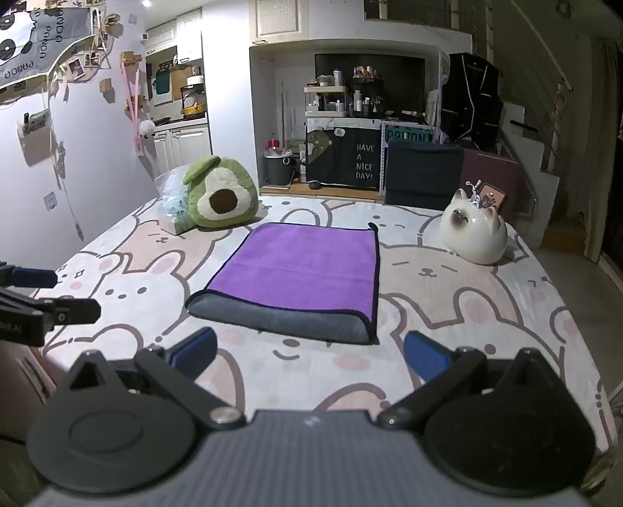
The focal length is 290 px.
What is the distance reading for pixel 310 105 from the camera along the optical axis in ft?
6.753

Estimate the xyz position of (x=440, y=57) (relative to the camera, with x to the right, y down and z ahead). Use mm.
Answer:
(903, -1447, 1492)

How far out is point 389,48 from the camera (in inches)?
69.08

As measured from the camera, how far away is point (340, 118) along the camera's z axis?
204.5cm

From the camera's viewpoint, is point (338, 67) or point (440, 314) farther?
point (338, 67)

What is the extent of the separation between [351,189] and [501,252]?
1.904 metres

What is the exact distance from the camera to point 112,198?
3.357ft

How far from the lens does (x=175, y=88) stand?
2.444 m

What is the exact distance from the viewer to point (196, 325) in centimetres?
42.0

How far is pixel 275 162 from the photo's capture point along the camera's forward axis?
2337mm

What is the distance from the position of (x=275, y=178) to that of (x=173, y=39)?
1726 mm

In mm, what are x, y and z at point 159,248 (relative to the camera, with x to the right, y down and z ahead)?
(-359, -39, 622)

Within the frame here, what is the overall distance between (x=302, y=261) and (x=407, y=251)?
0.727 ft

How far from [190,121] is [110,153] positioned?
59.27 inches

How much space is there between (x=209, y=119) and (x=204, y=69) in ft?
1.531

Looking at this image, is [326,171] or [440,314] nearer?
[440,314]

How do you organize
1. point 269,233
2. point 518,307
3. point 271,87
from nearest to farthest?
point 518,307, point 269,233, point 271,87

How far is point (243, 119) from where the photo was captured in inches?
83.07

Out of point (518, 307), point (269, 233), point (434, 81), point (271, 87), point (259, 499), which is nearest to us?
point (259, 499)

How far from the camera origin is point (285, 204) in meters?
0.801

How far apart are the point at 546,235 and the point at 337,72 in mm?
2278

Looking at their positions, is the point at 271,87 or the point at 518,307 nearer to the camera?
the point at 518,307

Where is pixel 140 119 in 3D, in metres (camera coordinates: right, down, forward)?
(-0.794, -0.681, 1.056)
